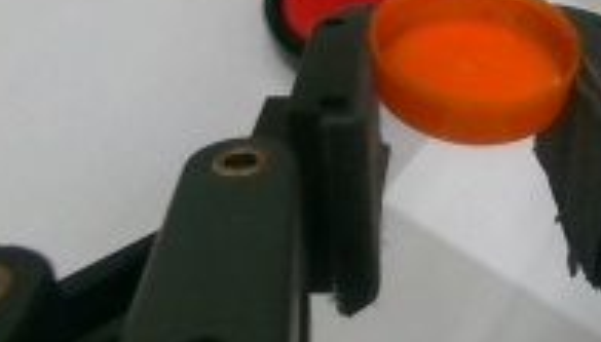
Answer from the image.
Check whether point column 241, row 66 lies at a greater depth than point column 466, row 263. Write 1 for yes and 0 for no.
1

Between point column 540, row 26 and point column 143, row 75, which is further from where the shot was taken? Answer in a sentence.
Between point column 143, row 75 and point column 540, row 26, the greater distance from the camera belongs to point column 143, row 75.

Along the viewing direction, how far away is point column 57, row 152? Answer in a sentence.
Point column 57, row 152 has a depth from the camera of 22.7 centimetres.

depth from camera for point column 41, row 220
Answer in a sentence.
The image puts point column 41, row 220 at a depth of 21.3 centimetres.

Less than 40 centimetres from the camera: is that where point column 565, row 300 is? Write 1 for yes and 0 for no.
1

